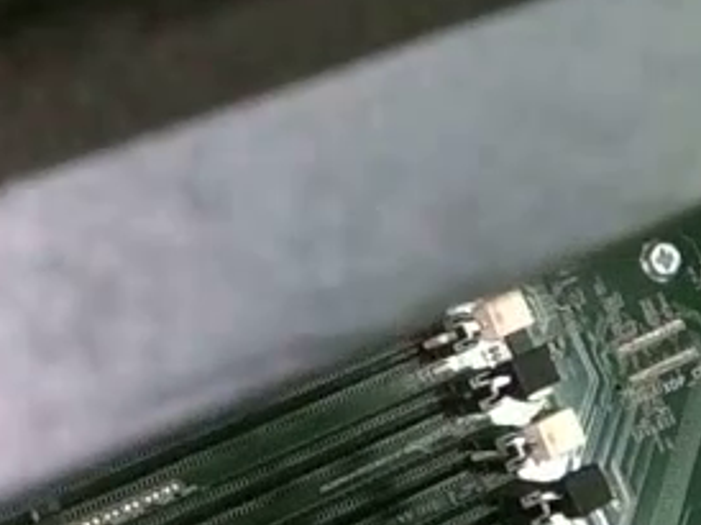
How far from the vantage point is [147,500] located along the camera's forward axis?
0.163 metres

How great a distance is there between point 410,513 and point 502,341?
33mm

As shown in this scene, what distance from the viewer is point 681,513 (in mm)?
185

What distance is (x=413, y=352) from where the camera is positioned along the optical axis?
176 mm

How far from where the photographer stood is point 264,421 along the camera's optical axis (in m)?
0.169

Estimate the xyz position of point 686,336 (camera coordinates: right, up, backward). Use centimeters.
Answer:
(6.2, -1.4, -19.1)

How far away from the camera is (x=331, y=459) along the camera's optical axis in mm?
170

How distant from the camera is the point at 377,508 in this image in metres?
0.171

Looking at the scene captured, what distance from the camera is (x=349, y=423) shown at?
17.2cm

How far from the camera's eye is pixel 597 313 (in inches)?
7.40

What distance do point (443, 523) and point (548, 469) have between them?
20mm

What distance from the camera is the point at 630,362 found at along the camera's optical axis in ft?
0.617

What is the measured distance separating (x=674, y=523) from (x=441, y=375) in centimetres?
5.1

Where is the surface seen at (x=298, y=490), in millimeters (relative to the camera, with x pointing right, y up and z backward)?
(-9, -37, -169)

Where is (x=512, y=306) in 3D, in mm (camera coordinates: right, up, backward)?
(26, -7, -166)
